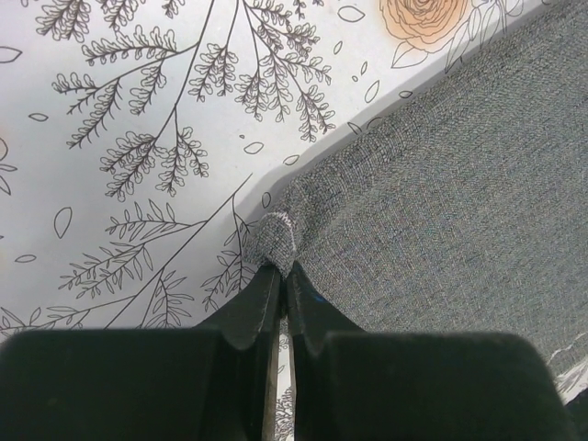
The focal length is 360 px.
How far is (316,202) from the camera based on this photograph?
0.14m

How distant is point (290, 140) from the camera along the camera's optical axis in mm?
133

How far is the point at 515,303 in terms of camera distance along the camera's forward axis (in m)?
0.21

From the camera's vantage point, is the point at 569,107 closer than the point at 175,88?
No

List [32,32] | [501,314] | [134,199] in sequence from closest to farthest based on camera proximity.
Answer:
1. [32,32]
2. [134,199]
3. [501,314]

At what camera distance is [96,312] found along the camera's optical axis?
0.14m

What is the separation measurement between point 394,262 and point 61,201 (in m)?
0.14

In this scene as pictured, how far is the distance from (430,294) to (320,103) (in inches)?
4.56

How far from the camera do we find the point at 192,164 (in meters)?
0.12

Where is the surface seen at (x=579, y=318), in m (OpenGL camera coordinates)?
(0.199, -0.064, -0.243)

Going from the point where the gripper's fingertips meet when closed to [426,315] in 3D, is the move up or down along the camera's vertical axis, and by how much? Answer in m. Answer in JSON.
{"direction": "down", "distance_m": 0.031}

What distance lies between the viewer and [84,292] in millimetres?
131

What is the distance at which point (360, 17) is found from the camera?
0.407 ft

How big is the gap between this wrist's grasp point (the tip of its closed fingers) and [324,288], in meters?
0.03

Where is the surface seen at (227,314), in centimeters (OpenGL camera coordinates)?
(-1.4, -2.2, -8.8)

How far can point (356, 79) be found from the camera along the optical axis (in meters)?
0.13

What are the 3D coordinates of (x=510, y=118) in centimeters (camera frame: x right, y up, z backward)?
(9.9, 4.7, -15.9)

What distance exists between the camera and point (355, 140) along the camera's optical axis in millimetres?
141

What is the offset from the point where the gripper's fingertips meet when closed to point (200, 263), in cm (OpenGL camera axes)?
(-3.2, 0.3, 0.8)

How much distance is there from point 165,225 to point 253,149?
42 mm

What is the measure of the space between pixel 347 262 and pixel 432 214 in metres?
0.04

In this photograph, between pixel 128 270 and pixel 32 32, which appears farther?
pixel 128 270

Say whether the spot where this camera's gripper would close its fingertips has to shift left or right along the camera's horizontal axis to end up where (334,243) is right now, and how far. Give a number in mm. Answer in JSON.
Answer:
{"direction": "right", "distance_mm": 22}

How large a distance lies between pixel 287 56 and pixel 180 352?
4.35 inches

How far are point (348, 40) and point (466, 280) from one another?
136mm

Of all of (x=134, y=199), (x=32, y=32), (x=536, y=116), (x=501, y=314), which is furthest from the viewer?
(x=501, y=314)

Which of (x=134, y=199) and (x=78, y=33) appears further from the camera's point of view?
(x=134, y=199)
